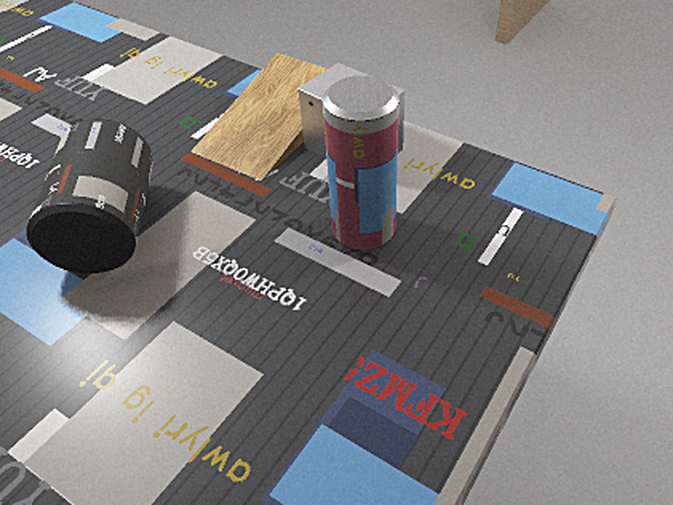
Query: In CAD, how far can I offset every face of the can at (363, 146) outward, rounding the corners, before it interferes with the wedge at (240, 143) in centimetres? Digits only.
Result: 8.7
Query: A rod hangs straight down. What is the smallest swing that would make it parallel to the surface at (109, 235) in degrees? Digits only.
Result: 0
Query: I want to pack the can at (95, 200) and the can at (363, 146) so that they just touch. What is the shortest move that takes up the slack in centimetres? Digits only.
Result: 14.8
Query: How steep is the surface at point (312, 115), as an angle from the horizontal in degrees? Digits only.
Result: 90
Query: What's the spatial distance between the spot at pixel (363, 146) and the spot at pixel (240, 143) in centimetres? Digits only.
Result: 20.9
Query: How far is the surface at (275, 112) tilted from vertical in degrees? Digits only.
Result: 76
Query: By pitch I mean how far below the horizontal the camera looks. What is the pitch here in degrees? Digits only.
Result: 47
